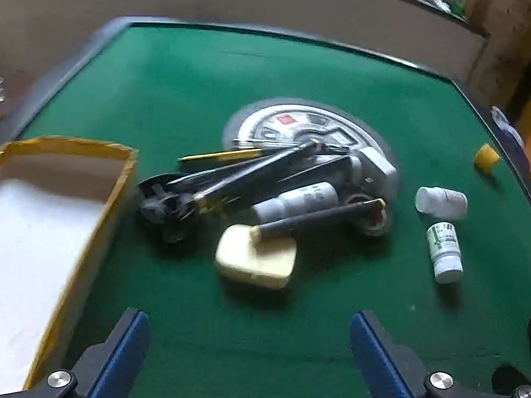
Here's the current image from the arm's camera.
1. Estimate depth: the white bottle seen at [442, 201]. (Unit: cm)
31.3 centimeters
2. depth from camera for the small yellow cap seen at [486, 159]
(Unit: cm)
38.1 centimeters
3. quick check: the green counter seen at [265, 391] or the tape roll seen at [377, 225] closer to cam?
the green counter
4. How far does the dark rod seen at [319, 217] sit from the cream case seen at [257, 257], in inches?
2.6 inches
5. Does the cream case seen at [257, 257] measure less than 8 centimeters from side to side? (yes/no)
yes
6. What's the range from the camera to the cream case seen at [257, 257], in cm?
26.0 centimeters
